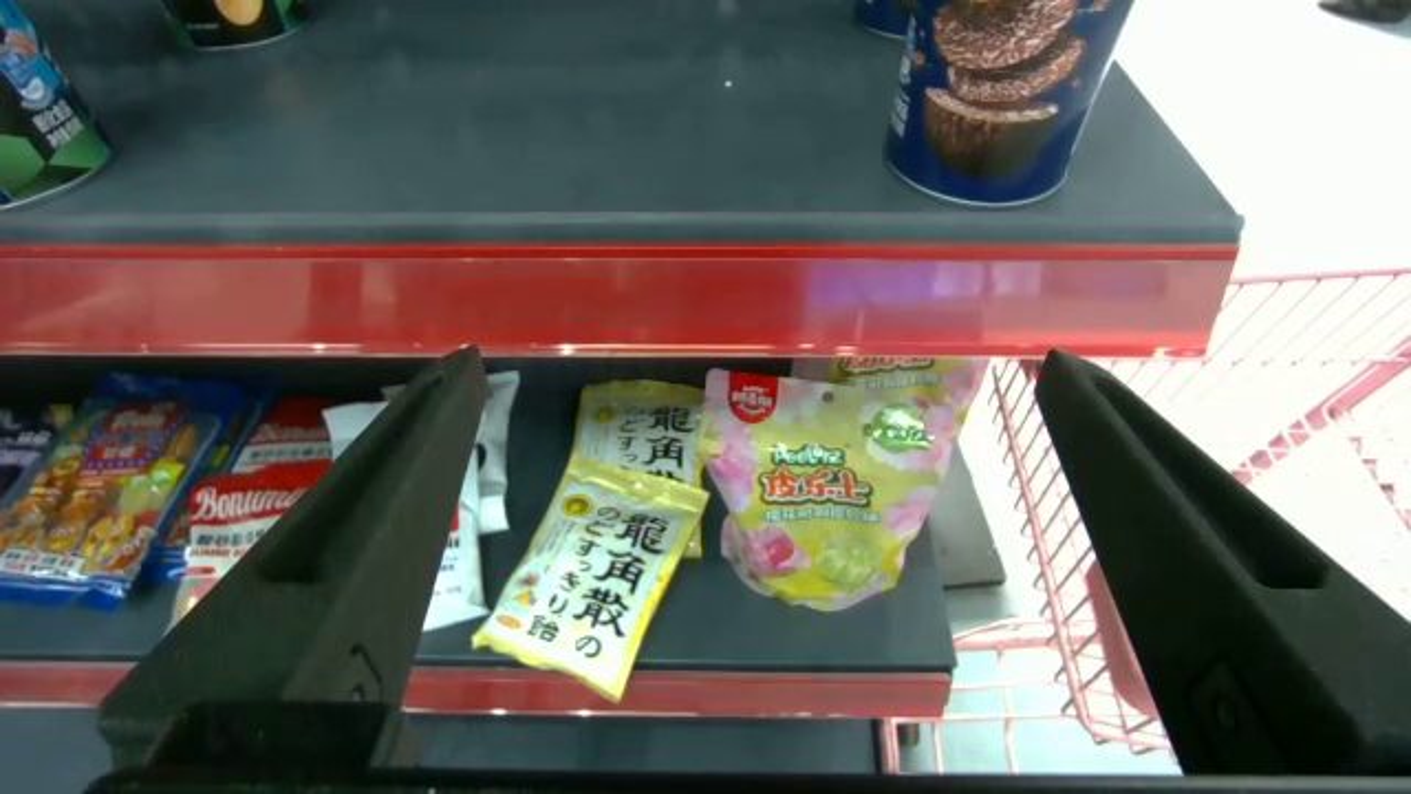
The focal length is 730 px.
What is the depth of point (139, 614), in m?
0.606
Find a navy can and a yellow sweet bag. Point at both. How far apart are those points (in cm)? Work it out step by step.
Navy can: at (1006, 58), depth: about 21.0 cm
Yellow sweet bag: at (585, 587), depth: about 58.9 cm
Gap in the image plane: about 31.5 cm
Depth gap = 58.9 - 21.0 = 37.9 cm
Total distance = sqrt(gap in the image plane^2 + depth gap^2) = sqrt(31.5^2 + 37.9^2) = 49.3 cm
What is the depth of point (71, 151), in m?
0.262
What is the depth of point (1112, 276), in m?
0.246
